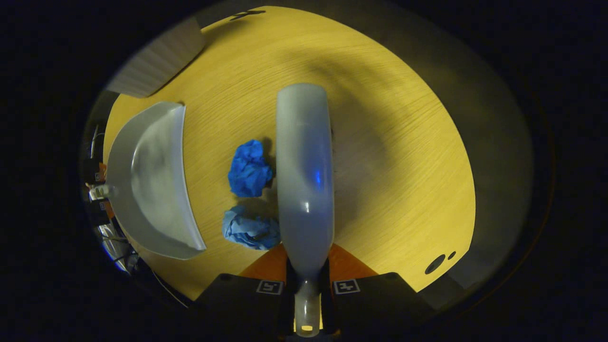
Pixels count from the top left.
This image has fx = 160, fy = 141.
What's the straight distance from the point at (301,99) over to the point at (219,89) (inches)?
6.0 inches or so.
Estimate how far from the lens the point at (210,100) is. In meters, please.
Depth: 0.150 meters.
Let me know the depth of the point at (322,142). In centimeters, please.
It's roughly 8.6 centimeters from the lens.
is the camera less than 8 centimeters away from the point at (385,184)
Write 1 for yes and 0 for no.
0
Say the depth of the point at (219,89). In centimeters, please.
Roughly 14.8 centimeters.
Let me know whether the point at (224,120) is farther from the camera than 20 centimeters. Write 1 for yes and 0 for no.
0
